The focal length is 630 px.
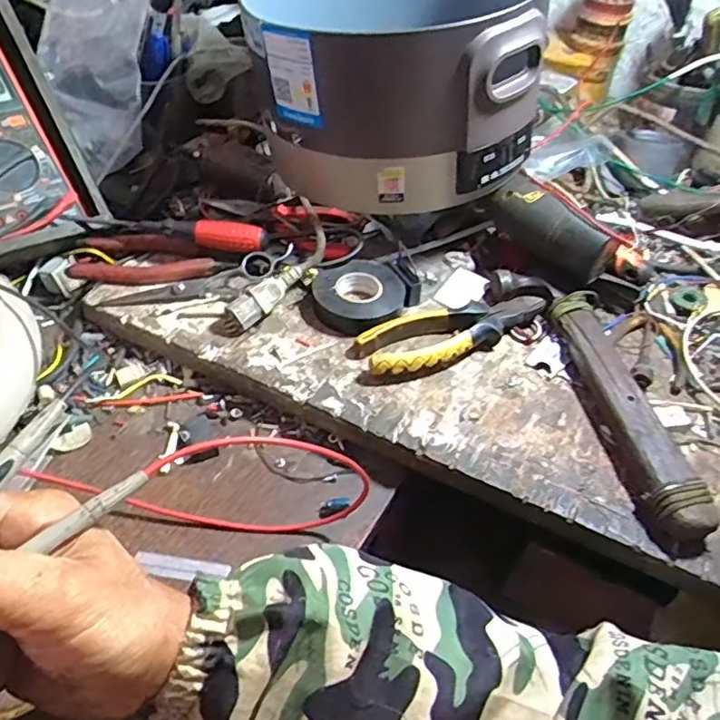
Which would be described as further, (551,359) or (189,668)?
(551,359)

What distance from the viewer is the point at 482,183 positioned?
0.500 metres

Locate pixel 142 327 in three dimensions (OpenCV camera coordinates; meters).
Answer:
(-0.165, -0.025, 0.478)

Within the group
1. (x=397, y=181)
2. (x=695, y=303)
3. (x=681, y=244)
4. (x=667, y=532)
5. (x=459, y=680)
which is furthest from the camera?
(x=681, y=244)

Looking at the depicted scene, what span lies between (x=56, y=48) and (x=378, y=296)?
0.393 m

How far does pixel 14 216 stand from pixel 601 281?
48.3cm

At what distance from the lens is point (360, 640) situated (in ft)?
0.959

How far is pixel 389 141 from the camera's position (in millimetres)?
535

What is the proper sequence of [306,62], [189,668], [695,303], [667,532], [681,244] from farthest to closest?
[681,244]
[695,303]
[306,62]
[667,532]
[189,668]

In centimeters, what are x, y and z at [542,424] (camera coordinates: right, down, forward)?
(12.9, 4.6, 44.2)

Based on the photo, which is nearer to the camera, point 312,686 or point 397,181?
point 312,686

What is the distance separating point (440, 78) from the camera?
45.6 centimetres

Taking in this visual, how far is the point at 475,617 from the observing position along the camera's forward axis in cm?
35.0

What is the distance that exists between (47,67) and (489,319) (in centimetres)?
47.5

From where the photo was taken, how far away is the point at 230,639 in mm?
274

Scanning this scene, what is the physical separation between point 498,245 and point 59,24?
465 mm

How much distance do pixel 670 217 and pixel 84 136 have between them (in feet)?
1.881

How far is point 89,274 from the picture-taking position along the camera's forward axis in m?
0.501

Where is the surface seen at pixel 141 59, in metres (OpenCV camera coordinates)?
(-0.213, -0.292, 0.610)

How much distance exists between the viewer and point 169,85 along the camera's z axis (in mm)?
629

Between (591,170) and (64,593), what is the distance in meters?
0.621

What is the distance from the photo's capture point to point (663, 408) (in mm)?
449

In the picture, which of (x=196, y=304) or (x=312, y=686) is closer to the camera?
(x=312, y=686)
